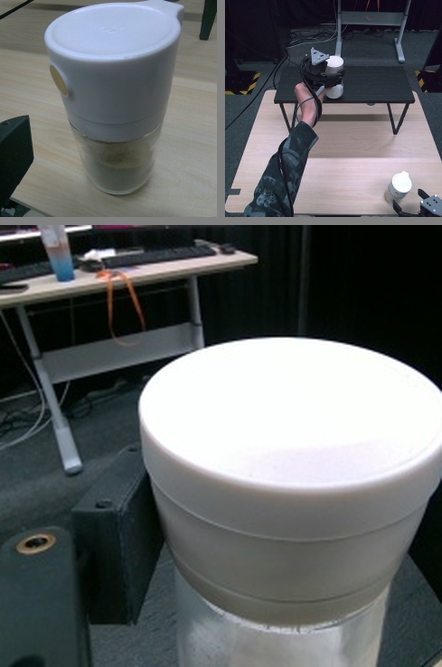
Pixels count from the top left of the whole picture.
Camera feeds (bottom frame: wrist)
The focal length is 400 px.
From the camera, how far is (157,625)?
19.0 centimetres

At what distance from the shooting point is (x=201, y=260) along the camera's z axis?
1378 mm

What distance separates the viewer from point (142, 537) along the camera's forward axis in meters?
0.081

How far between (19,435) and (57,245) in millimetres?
844

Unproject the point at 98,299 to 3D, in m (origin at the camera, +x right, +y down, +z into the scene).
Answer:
(-0.471, -0.567, 1.575)

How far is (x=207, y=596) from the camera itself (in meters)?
0.077

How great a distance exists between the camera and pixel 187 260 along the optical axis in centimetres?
139.9

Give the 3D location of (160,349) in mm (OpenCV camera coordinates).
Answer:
(-254, -415, 1737)

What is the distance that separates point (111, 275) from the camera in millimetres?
1297

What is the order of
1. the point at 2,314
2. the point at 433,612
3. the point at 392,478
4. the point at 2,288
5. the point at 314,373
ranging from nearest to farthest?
the point at 392,478 < the point at 314,373 < the point at 433,612 < the point at 2,288 < the point at 2,314

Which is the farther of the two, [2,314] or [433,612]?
[2,314]

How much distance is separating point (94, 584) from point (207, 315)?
1863mm

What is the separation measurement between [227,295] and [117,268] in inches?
24.24

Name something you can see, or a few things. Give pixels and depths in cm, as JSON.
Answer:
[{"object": "white lid", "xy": [295, 492], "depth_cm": 5.7}]

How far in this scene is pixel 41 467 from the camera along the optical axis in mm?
1575

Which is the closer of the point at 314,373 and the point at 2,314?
the point at 314,373

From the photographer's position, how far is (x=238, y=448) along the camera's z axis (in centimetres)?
6.4

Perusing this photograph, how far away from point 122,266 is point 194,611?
57.92 inches
